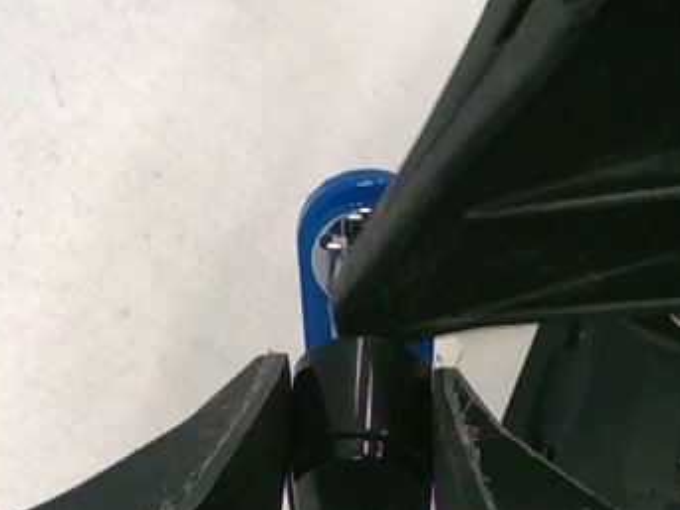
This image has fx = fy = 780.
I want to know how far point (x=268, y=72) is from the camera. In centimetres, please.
47.2 cm
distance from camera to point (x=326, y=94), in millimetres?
471 mm
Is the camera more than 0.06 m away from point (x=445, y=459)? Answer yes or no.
yes
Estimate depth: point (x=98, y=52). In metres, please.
0.459 m
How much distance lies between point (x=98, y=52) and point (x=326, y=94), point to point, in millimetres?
132 mm
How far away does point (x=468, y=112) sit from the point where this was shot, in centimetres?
13.7 cm
